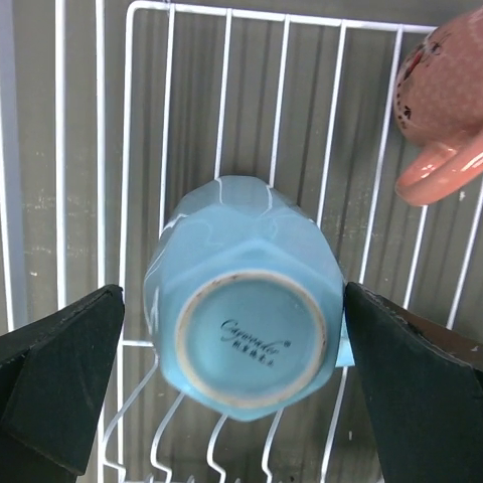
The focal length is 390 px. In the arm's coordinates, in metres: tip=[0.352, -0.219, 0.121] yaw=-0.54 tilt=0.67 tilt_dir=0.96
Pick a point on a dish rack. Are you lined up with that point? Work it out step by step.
Dish rack: at (111, 433)
Spot straight below the gripper: (232, 292)
Error right in the image ≈ -0.084 m
Error up in the image ≈ -0.142 m
Image right, in the arm's axes = (cos(yaw), sin(yaw)) = (cos(-0.54), sin(-0.54)) = (0.858, -0.514)
Image up, in the arm's axes = (-sin(yaw), cos(yaw)) = (0.514, 0.858)
Move = error right × image right + error up × image up = -0.084 × (0.858, -0.514) + (-0.142) × (0.514, 0.858) = (-0.145, -0.079) m
Target = tip + move = (0.352, -0.219) + (-0.145, -0.079) = (0.207, -0.298) m
Distance to move = √((-0.145)² + (-0.079)²) = 0.165 m
Lined up (within 0.02 m)? 0.165 ≥ 0.02, so no
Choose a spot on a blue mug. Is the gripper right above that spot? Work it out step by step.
Blue mug: at (246, 284)
Spot straight below the gripper: (232, 292)
Error right in the image ≈ 0.003 m
Error up in the image ≈ 0.014 m
Image right, in the arm's axes = (cos(yaw), sin(yaw)) = (cos(-0.54), sin(-0.54)) = (0.858, -0.514)
Image up, in the arm's axes = (-sin(yaw), cos(yaw)) = (0.514, 0.858)
Move = error right × image right + error up × image up = 0.003 × (0.858, -0.514) + 0.014 × (0.514, 0.858) = (0.010, 0.010) m
Target = tip + move = (0.352, -0.219) + (0.010, 0.010) = (0.362, -0.209) m
Distance to move = √(0.010² + 0.010²) = 0.014 m
Lined up (within 0.02 m)? 0.014 < 0.02, so yes
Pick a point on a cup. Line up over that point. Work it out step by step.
Cup: at (469, 101)
Spot straight below the gripper: (232, 292)
Error right in the image ≈ 0.093 m
Error up in the image ≈ 0.072 m
Image right, in the arm's axes = (cos(yaw), sin(yaw)) = (cos(-0.54), sin(-0.54)) = (0.858, -0.514)
Image up, in the arm's axes = (-sin(yaw), cos(yaw)) = (0.514, 0.858)
Move = error right × image right + error up × image up = 0.093 × (0.858, -0.514) + 0.072 × (0.514, 0.858) = (0.117, 0.014) m
Target = tip + move = (0.352, -0.219) + (0.117, 0.014) = (0.469, -0.205) m
Distance to move = √(0.117² + 0.014²) = 0.118 m
Already lined up (within 0.02 m)? 0.118 ≥ 0.02, so no
